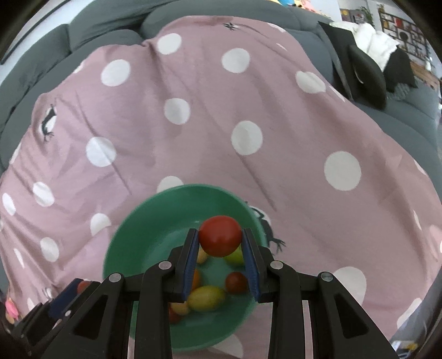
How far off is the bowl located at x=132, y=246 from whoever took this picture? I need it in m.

roughly 0.22 metres

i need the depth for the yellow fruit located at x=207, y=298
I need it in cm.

roughly 16 centimetres

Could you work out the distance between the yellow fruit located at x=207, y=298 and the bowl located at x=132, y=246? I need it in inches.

roughly 5 inches

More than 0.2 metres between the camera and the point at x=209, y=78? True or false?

true

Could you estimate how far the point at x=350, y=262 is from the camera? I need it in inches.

roughly 7 inches

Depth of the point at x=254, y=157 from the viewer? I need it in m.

roughly 0.32 metres

